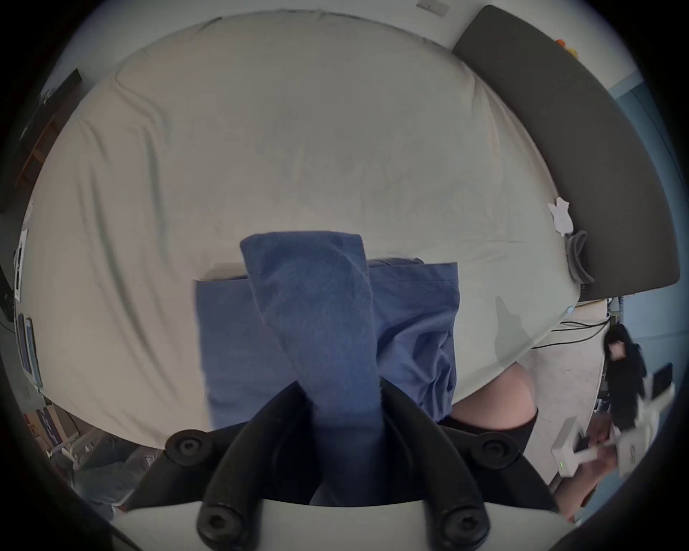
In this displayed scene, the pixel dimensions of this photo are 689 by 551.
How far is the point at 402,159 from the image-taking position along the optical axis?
247 mm

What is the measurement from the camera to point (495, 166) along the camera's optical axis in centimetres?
31.5

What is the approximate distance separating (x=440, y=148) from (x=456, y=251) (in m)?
0.19

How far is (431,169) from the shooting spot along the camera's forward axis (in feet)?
0.84

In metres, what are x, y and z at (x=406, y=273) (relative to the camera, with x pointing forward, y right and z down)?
(0.205, 0.063, -0.003)

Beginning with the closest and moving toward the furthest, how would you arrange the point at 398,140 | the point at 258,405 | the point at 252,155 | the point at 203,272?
1. the point at 258,405
2. the point at 203,272
3. the point at 252,155
4. the point at 398,140

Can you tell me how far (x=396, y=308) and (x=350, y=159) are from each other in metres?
0.18

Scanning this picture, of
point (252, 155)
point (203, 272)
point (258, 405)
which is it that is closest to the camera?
point (258, 405)

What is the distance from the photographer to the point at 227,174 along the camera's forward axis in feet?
0.61

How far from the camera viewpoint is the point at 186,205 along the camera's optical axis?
17.0 centimetres

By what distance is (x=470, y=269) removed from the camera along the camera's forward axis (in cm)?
24.5

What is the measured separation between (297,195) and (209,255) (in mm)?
110

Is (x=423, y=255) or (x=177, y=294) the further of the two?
(x=423, y=255)

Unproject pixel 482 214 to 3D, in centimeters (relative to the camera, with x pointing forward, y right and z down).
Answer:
(26.9, 22.1, -9.9)

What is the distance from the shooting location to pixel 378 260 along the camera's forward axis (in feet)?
0.69

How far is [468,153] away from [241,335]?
45.2 centimetres

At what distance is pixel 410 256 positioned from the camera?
222 mm

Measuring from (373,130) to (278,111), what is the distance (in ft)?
0.46

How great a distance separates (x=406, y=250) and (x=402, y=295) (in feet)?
0.18

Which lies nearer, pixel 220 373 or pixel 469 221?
pixel 220 373

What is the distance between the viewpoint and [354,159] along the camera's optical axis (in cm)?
22.7

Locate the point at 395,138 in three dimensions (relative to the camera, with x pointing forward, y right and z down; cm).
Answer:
(25.3, 7.6, -20.5)
